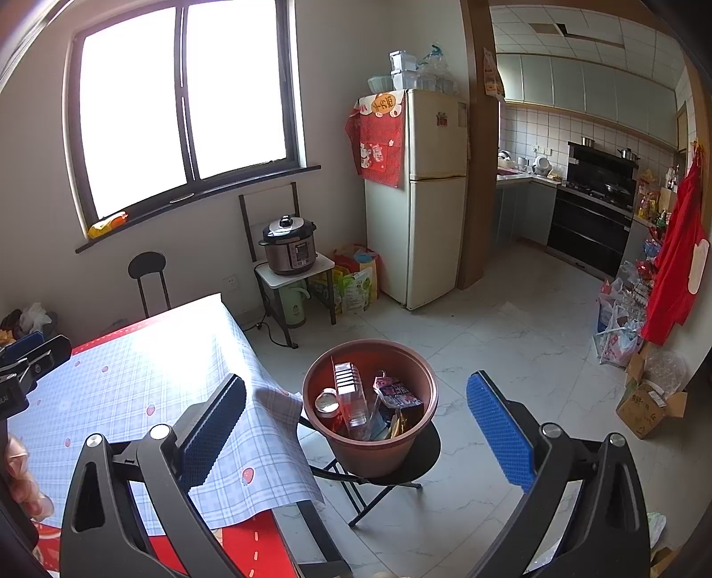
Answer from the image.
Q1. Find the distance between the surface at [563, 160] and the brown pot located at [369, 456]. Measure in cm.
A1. 360.5

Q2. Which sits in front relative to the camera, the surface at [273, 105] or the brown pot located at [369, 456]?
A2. brown pot located at [369, 456]

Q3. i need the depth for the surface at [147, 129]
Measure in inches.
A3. 39.1

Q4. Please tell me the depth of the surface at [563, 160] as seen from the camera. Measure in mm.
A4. 2252

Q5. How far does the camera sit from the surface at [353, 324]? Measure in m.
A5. 1.758

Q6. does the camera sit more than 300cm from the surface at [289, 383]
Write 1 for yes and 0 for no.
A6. 0

